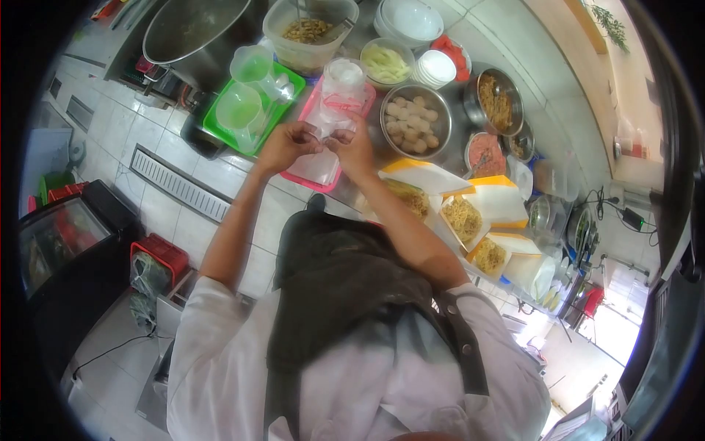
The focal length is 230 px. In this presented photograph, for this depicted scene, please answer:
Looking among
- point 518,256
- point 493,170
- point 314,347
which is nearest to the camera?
point 314,347

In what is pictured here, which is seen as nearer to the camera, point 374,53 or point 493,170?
point 374,53

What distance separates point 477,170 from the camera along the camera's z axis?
58.8 cm

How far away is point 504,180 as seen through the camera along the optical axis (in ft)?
1.63

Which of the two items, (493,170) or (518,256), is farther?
(518,256)

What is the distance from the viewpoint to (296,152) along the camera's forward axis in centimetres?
38.7

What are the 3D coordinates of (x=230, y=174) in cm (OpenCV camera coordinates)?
(-85.3, -30.6, 121.9)

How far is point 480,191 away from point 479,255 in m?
0.25

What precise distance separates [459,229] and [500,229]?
16.2 centimetres

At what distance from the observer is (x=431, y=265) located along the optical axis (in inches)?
14.51

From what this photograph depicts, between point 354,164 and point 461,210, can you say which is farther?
point 461,210

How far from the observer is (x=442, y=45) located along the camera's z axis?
434mm

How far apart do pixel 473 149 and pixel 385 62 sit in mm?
350

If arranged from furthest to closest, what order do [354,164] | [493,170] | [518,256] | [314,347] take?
[518,256] → [493,170] → [354,164] → [314,347]

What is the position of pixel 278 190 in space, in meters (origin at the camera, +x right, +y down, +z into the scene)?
(-0.561, -0.208, 1.379)

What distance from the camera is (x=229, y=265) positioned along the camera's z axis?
35.5cm

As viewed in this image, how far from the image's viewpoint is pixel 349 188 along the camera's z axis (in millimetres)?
597

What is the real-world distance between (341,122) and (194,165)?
54.40 inches

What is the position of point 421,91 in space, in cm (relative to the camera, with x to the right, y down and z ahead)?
(15.2, -35.6, 52.6)

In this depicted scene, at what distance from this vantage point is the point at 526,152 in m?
0.66

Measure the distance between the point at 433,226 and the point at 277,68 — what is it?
25.46 inches

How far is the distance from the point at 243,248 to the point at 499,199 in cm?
65.6

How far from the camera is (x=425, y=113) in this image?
533 mm
